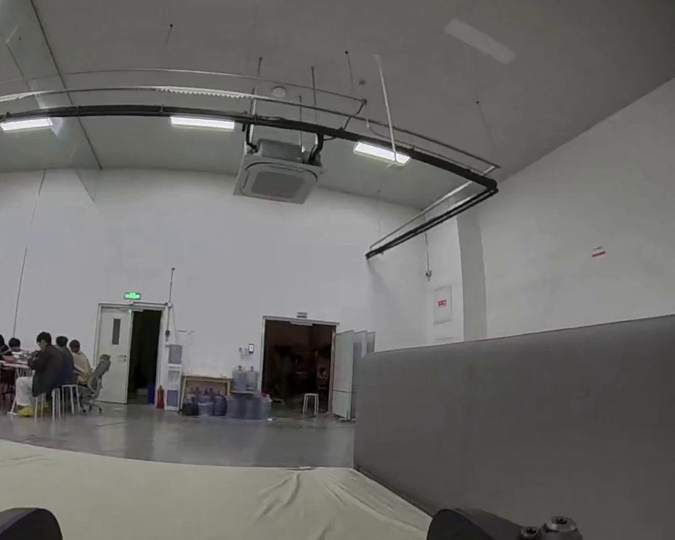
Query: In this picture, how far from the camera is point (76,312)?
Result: 578.1 cm
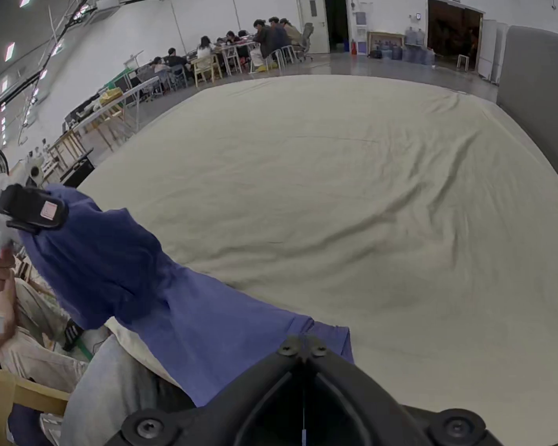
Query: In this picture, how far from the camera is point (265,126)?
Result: 69.2 cm
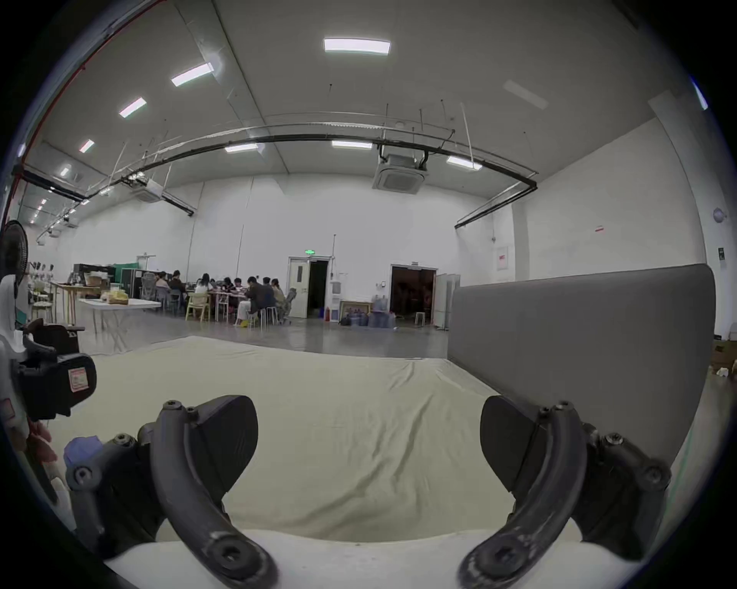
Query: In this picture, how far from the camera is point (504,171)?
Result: 363.1 cm
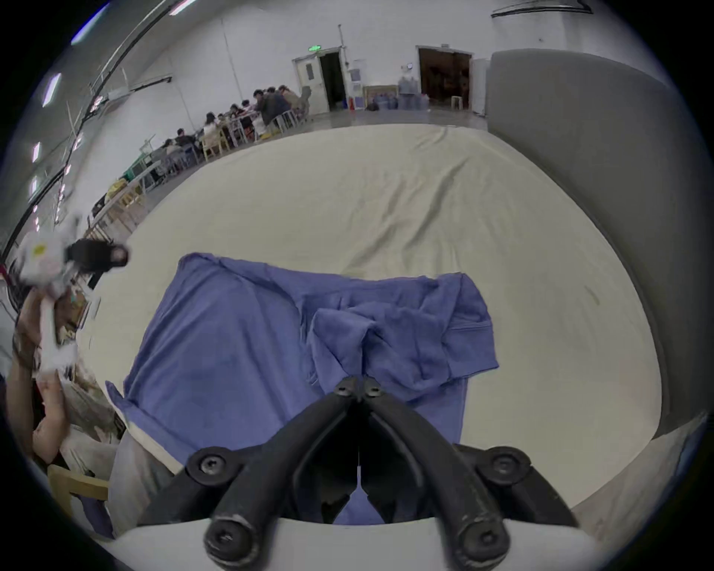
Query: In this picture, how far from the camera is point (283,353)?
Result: 25.2 cm
